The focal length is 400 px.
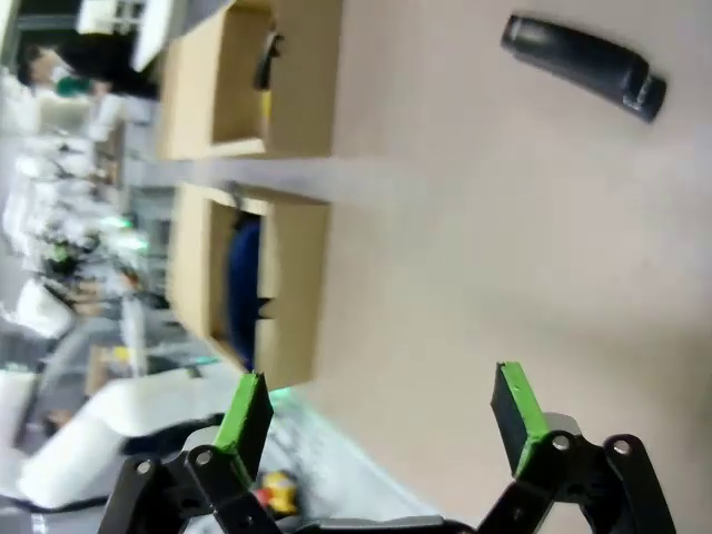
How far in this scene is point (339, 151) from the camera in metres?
0.449

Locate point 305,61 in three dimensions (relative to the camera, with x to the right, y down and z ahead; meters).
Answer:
(-0.057, -0.239, 0.410)

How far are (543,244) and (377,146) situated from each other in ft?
0.666

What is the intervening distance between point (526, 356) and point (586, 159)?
15.6cm

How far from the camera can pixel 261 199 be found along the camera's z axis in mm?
433

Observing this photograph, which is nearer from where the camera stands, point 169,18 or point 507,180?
point 507,180

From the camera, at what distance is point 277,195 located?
501mm

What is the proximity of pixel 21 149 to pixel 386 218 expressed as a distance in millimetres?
5974

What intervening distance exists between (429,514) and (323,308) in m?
0.383

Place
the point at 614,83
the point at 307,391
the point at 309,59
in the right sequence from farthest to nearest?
the point at 307,391 > the point at 309,59 > the point at 614,83

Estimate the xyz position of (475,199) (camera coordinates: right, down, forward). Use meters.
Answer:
(0.098, -0.062, 0.320)

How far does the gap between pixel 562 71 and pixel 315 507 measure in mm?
929

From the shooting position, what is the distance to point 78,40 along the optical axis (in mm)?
1572

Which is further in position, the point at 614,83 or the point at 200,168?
the point at 200,168

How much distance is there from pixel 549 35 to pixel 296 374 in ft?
1.508

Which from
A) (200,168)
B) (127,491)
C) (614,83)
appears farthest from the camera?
(200,168)

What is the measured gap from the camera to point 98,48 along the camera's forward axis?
160.6 centimetres

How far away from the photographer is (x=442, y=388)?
365 millimetres

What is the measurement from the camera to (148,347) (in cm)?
241.5

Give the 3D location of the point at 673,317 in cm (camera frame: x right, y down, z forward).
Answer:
(20.6, 2.8, 20.5)

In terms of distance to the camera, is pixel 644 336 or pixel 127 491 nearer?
pixel 127 491

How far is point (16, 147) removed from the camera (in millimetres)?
3864

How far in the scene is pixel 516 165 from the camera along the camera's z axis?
0.288m
